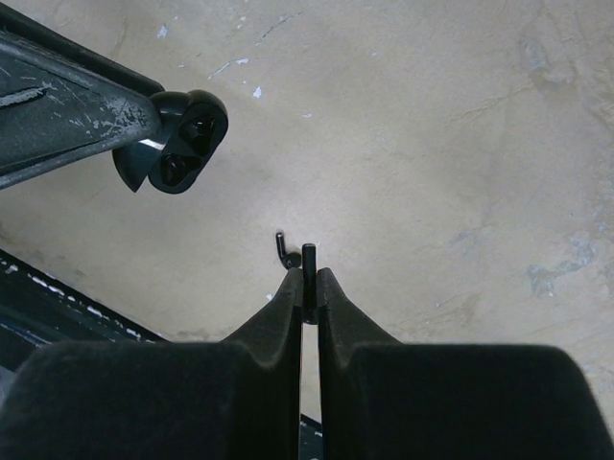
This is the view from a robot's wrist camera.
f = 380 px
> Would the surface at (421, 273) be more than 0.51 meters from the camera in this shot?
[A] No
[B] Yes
A
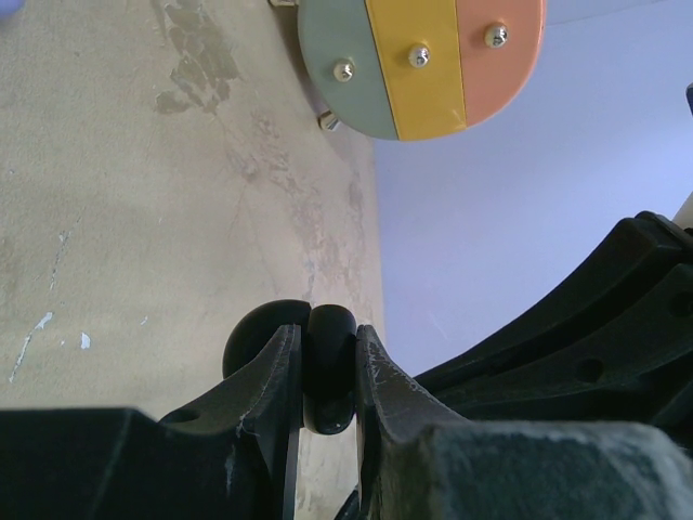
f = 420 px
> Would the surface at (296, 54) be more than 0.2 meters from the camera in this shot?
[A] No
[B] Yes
B
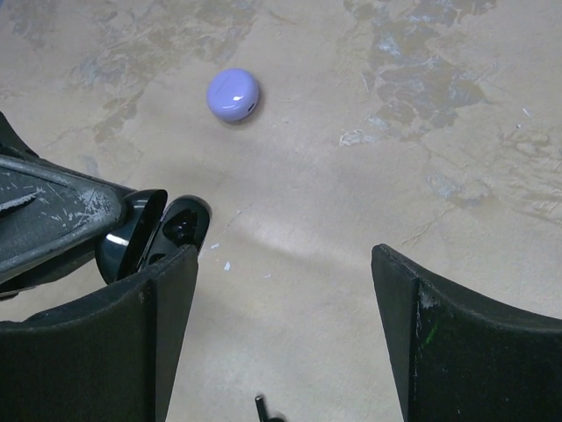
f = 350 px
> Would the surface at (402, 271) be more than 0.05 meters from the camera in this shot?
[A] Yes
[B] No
A
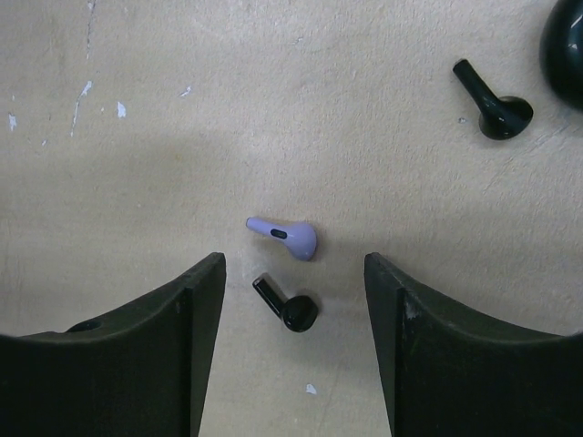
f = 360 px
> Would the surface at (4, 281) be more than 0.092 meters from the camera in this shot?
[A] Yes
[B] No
A
